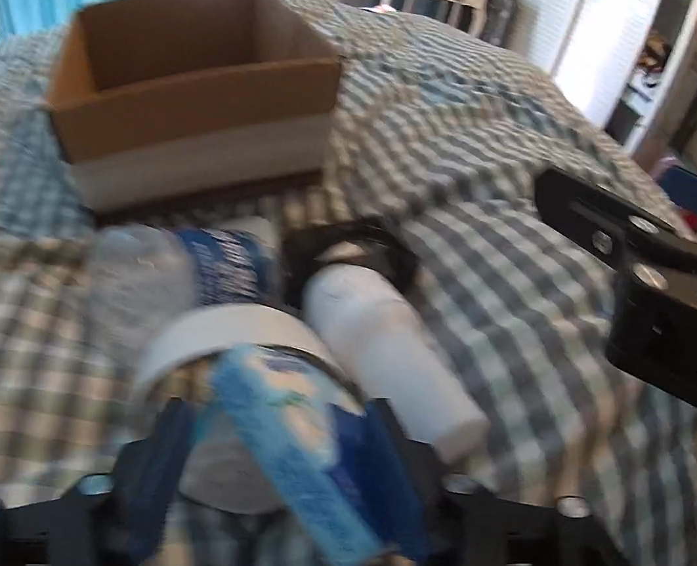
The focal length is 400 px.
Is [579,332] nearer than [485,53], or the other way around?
[579,332]

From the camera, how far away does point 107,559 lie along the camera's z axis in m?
0.050

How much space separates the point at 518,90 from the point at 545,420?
0.440 meters

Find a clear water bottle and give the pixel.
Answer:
[174,276]

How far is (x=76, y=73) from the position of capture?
0.246 m

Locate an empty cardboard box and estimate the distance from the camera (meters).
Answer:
(193, 79), 0.196 meters

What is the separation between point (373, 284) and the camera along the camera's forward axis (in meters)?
0.181

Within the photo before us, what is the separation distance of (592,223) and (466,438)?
3.48 inches

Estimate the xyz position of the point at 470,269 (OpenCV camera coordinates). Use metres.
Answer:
(0.066, -0.007, 0.211)

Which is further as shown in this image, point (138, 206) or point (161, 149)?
point (138, 206)

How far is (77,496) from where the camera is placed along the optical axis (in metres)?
0.058

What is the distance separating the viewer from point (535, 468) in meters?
0.122

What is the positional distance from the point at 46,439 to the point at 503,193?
0.293m

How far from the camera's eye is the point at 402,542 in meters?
0.071

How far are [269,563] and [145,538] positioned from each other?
0.263ft

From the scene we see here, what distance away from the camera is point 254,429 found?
10.4cm

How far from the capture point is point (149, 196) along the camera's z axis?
24.8 centimetres

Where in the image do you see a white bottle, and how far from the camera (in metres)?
[390, 355], 0.158 metres

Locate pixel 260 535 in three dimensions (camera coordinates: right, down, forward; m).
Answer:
(-0.031, 0.100, 0.134)

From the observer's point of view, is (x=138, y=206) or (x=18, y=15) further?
(x=18, y=15)

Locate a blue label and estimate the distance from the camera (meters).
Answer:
(253, 401), 0.107 meters
